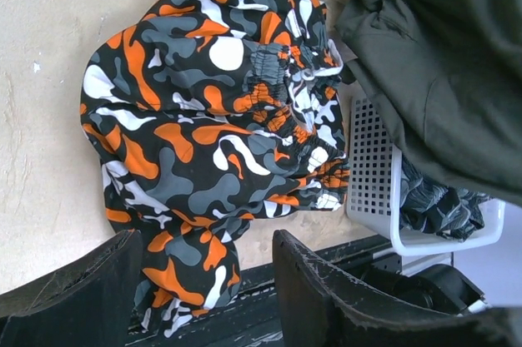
Left/right direction to push the camouflage shorts @ <210, 111> to the white perforated basket @ <374, 155>: right.
In terms of distance from the viewer, the camouflage shorts @ <210, 111> is, compared with the white perforated basket @ <374, 155>, closer.
